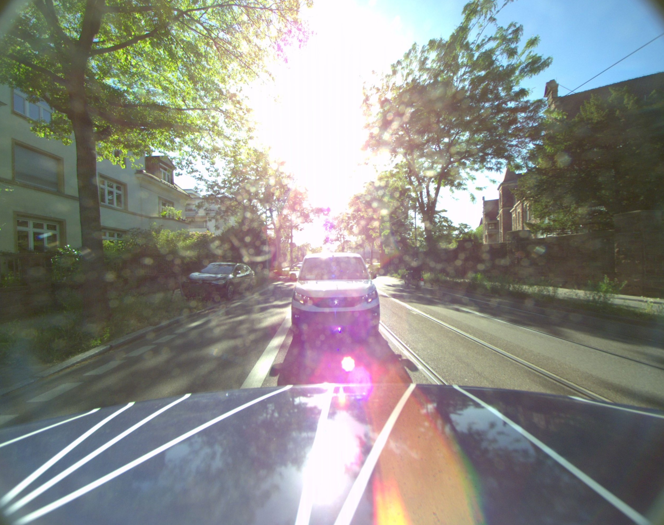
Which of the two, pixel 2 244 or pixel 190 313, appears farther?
pixel 2 244

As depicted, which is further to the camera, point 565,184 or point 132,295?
point 565,184

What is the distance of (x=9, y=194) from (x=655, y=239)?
2406 cm

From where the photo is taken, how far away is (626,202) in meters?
12.6

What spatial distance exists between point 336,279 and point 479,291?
301 inches

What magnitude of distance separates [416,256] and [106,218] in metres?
25.3

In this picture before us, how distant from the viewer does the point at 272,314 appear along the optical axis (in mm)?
7947

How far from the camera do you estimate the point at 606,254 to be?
8719mm

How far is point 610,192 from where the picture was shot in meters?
13.5

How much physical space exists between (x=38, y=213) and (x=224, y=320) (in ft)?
39.4

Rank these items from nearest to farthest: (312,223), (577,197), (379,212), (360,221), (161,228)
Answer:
(577,197) → (161,228) → (379,212) → (312,223) → (360,221)

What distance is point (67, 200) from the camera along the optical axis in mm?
12628

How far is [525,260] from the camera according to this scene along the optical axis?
12.2 metres

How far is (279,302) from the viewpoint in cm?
1027

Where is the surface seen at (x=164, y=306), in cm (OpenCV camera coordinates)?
(-555, 144, 794)

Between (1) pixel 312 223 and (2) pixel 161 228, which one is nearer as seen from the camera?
(2) pixel 161 228

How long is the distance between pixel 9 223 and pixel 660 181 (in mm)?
28745

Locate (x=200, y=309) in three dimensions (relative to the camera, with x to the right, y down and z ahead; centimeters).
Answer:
(-461, 165, 839)

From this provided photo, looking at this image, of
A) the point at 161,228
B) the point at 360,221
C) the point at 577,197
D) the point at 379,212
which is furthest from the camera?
the point at 360,221

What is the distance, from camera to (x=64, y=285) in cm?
778

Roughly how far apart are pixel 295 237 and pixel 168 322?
36.9m

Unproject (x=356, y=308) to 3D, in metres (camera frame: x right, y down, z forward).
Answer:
(0.44, 0.82, 4.28)

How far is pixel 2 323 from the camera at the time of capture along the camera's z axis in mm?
6176
